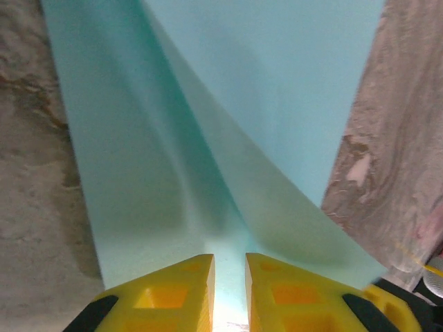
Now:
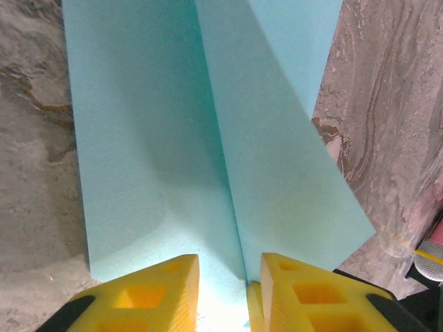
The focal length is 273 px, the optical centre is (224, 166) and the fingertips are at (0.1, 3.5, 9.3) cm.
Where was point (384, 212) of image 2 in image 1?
[401, 230]
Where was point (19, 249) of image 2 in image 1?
[26, 281]
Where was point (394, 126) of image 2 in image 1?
[422, 143]
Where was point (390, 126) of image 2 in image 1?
[418, 143]
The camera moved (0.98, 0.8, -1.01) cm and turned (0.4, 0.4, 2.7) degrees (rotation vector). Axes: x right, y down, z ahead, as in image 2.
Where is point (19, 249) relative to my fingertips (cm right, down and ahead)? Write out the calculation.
Match in image 1: (26, 281)
Lens distortion: small
Without the rotation = (26, 281) rotated by (-0.4, -0.4, -2.7) degrees = (28, 293)
Shift in y = 293 − 249 = 44 px
Pixels from centre = 293 − 166 = 127 px
Depth = (focal length × move down − pixels from centre × move ahead) / shift = (273 × 0.8 − 127 × (-1.01)) / 44 = (218.4 − (-128.27)) / 44 = 346.67 / 44 = 7.9 cm
Right of the camera = (x − centre x) × depth / focal length = (19 − 224) × 7.9 / 273 = -5.9 cm
Down from the camera = (y − centre y) × depth / focal length = (249 − 166) × 7.9 / 273 = 2.4 cm
Offset = (right, down, depth) − fingertips = (-5.9, 2.4, 7.9) − (0.1, 3.5, 9.3) = (-6.0, -1.1, -1.4) cm
Between the fingers? no
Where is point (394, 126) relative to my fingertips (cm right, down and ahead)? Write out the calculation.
Match in image 1: (422, 143)
Lens distortion: small
Without the rotation = (422, 143) rotated by (-0.4, -0.4, -2.7) degrees = (418, 136)
Shift in x = 418 − 394 = 24 px
Pixels from centre = 418 − 224 = 194 px
Depth = (focal length × move right − pixels from centre × move ahead) / shift = (273 × 0.98 − 194 × (-1.01)) / 24 = (267.54 − (-195.94)) / 24 = 463.48 / 24 = 19.3 cm
Right of the camera ≈ 12.2 cm
Down from the camera ≈ -2.8 cm
Offset = (right, down, depth) − fingertips = (12.2, -2.8, 19.3) − (0.1, 3.5, 9.3) = (12.1, -6.3, 10.0) cm
Between the fingers? no
